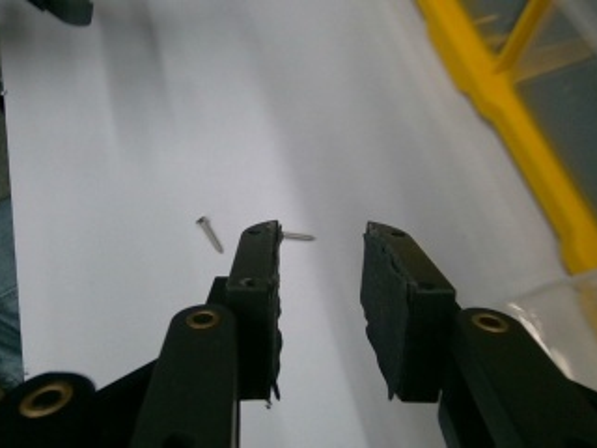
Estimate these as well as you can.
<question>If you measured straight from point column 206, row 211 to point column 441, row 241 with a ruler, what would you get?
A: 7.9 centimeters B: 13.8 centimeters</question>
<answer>B</answer>
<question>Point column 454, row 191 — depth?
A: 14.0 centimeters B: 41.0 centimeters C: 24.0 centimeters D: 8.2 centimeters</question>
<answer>C</answer>
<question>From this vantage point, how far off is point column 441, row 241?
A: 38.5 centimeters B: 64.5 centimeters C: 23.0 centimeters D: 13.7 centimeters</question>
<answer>C</answer>
